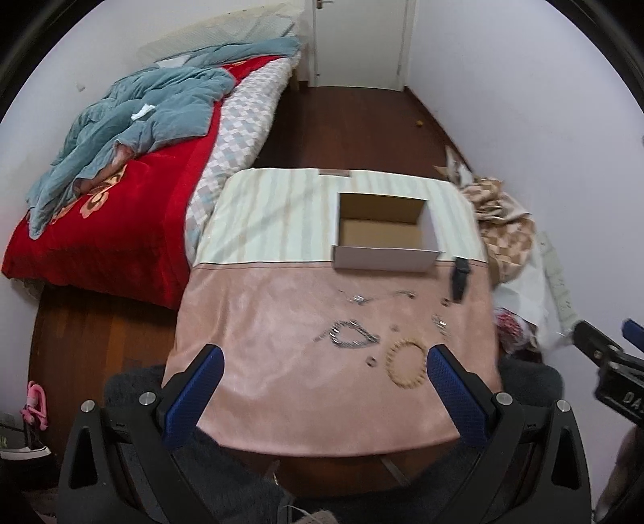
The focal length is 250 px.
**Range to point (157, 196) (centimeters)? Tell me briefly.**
The camera is separated from point (157, 196) by 45.8 centimeters.

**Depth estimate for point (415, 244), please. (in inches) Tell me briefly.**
In this image, the depth of point (415, 244) is roughly 18.1 inches.

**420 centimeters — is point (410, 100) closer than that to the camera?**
yes

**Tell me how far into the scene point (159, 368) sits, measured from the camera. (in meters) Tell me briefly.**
Point (159, 368) is at a depth of 0.348 meters.

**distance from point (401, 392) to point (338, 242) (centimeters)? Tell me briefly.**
Point (401, 392) and point (338, 242) sit about 28.6 centimeters from each other.

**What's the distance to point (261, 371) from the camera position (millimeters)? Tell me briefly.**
From where the picture was taken, point (261, 371) is about 351 millimeters away.

